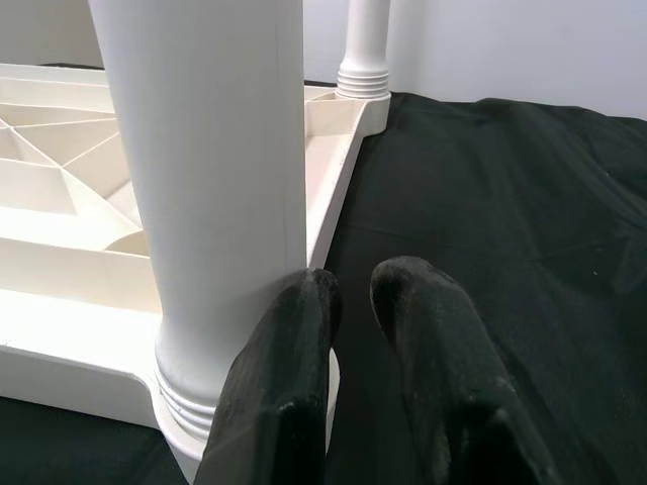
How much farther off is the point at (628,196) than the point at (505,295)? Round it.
8 cm
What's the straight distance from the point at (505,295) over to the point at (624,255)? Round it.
9 cm
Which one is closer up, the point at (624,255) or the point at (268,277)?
the point at (268,277)
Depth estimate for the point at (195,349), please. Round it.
10 cm
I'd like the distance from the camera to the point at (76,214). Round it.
24 cm
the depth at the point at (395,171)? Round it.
32 cm
